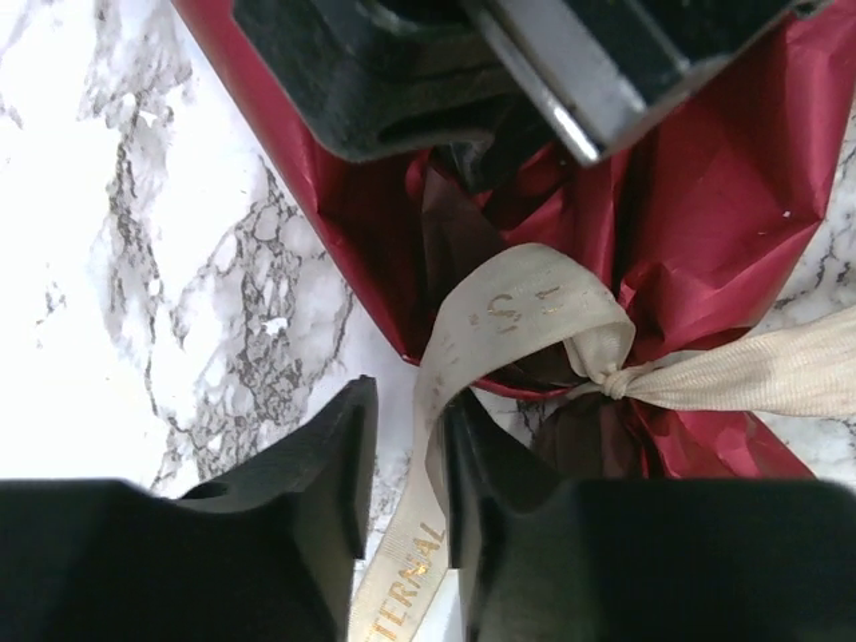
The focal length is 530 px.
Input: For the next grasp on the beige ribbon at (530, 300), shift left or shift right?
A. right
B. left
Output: A
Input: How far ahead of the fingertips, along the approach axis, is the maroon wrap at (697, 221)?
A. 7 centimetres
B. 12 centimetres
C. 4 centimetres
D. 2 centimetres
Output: D
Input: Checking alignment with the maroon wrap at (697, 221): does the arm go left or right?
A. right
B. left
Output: A
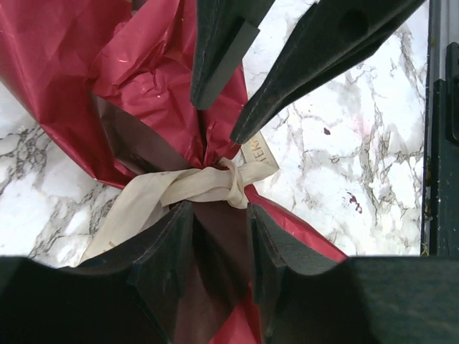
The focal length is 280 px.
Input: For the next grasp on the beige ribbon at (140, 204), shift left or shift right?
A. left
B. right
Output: A
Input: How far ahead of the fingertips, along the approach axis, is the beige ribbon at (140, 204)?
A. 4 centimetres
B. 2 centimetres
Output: B
